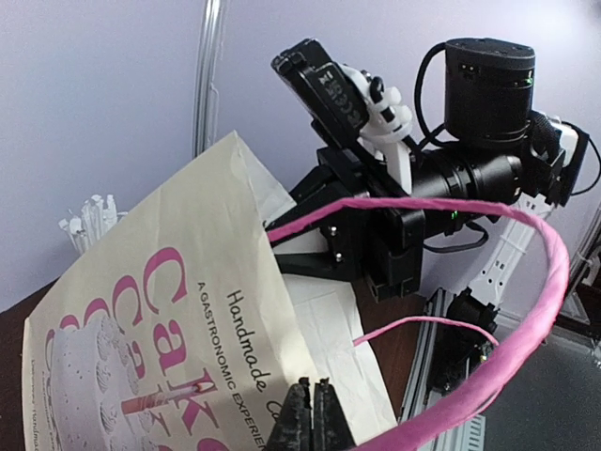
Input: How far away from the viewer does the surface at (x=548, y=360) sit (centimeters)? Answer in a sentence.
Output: Looking through the camera, the surface at (x=548, y=360) is about 52.7 centimeters away.
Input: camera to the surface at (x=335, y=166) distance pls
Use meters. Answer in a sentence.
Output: The camera sees the surface at (x=335, y=166) at a depth of 0.187 meters.
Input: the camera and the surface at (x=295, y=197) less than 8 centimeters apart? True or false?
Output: False
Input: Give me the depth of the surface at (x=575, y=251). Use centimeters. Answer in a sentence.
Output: The range from the camera to the surface at (x=575, y=251) is 53.8 centimeters.
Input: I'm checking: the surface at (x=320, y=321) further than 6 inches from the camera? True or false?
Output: True
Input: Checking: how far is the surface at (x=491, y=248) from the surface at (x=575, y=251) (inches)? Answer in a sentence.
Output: The distance from the surface at (x=491, y=248) to the surface at (x=575, y=251) is 8.3 inches.
